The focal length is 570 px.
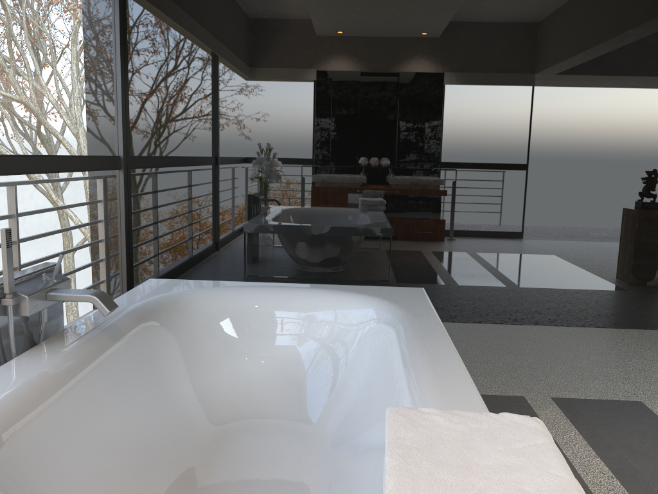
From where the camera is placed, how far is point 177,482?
6.13ft

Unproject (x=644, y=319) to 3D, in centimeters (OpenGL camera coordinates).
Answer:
(214, -53, -387)

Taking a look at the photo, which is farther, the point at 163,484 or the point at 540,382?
the point at 540,382

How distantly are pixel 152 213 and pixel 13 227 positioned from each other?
1963 mm

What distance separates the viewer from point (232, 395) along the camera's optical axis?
94.9 inches

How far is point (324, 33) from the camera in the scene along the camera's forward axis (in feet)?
12.1

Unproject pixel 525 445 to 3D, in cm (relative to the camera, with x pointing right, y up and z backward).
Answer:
(34, -35, -97)

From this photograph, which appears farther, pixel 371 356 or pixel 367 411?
pixel 371 356

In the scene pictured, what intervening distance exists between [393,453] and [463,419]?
196 mm

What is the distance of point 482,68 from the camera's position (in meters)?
3.68

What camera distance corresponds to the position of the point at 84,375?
1698 millimetres

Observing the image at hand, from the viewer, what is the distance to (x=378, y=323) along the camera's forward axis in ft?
7.65

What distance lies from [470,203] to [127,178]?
2330mm

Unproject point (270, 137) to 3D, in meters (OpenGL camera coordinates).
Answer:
(-0.39, 0.69, -3.80)

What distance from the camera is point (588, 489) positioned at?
1960 mm

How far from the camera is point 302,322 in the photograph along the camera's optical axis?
8.36 feet

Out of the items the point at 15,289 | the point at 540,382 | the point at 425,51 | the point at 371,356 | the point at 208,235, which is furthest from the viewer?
the point at 208,235

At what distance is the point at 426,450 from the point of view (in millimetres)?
940

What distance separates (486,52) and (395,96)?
0.64 metres

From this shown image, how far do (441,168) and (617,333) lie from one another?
1.60m

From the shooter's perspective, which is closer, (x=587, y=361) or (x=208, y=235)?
(x=587, y=361)

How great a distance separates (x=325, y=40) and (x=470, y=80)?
38.5 inches

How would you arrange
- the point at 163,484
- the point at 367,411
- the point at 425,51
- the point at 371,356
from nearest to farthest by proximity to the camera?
1. the point at 163,484
2. the point at 367,411
3. the point at 371,356
4. the point at 425,51
